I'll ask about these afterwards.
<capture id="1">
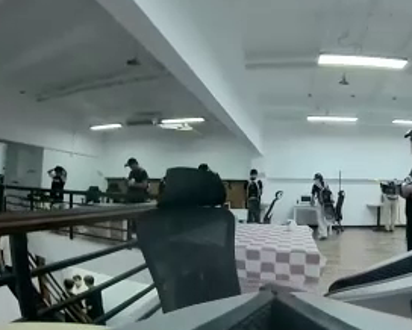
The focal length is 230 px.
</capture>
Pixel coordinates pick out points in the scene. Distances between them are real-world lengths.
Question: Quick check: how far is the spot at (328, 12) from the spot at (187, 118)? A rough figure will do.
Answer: 4.1 m

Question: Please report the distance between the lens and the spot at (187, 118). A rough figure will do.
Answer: 6.0 m

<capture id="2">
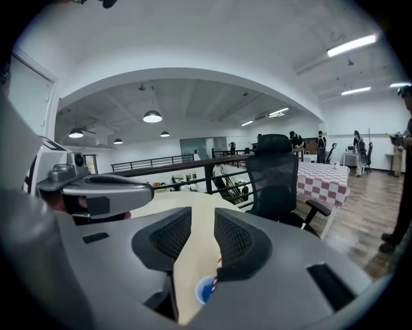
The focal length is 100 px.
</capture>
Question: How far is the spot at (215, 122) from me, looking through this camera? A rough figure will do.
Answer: 6.0 m

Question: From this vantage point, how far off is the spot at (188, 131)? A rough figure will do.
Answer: 5.7 m

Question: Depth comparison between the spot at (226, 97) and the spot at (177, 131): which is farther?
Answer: the spot at (177, 131)

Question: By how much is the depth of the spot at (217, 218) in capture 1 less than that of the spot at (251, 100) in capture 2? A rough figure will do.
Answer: 2.8 m

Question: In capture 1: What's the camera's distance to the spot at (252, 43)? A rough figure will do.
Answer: 3.7 m

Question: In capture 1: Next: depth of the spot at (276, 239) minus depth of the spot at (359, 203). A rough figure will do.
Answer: -3.0 m

